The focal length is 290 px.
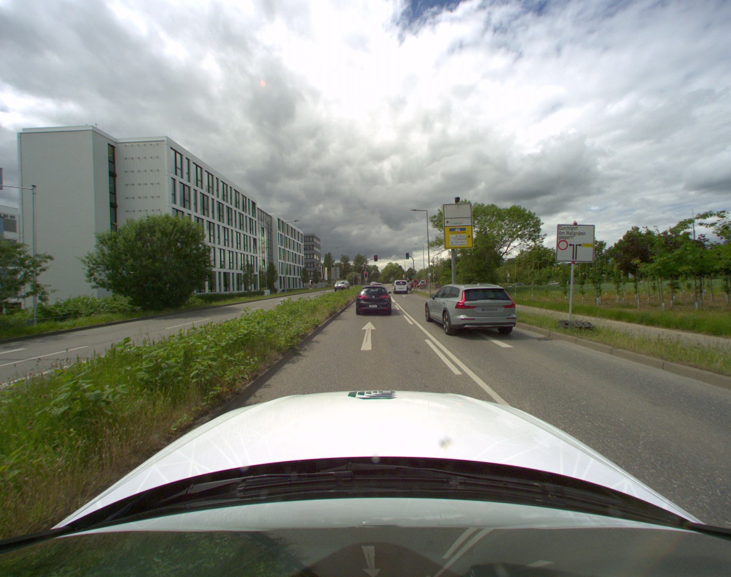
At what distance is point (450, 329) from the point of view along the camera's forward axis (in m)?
8.07

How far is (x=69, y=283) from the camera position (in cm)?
3072

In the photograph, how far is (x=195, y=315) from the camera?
16.1 meters

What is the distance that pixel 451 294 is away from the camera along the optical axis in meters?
8.61

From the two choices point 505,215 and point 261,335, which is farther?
point 505,215

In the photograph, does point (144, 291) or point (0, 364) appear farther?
point (144, 291)

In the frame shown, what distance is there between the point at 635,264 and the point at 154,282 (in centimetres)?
2929

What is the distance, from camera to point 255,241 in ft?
188

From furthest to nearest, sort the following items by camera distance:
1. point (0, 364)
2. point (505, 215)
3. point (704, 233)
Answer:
point (505, 215)
point (704, 233)
point (0, 364)

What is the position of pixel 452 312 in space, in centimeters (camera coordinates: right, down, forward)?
(239, 64, 794)

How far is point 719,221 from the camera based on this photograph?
15.6 metres

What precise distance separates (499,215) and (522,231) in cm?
360

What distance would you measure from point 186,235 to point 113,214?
2485 centimetres

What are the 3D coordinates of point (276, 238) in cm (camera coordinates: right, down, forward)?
(-2131, -1196, 6932)

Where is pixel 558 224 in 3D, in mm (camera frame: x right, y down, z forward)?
(4957, -1615, 7354)

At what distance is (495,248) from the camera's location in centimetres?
3651

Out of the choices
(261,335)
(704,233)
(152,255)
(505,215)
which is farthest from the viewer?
(505,215)

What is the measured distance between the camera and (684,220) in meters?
15.1

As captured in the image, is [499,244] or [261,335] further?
[499,244]

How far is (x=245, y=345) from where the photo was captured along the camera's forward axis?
4998mm

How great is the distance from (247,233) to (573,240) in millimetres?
53854

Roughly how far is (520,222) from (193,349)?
3887 centimetres

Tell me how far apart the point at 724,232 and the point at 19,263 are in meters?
32.2
